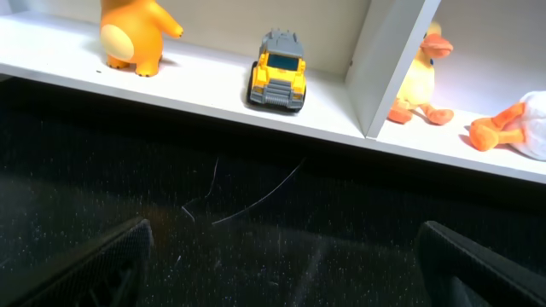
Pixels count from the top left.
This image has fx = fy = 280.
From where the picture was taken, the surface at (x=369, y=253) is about 29.4 cm away.
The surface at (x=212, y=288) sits 23.2 cm from the camera.
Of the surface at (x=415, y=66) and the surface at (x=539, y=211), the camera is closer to the surface at (x=415, y=66).
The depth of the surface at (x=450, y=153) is 31.2 cm.
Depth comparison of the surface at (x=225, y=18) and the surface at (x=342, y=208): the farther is the surface at (x=225, y=18).
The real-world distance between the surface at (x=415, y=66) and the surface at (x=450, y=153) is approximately 11.5 cm.
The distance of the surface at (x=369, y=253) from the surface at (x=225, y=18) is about 37.8 cm.
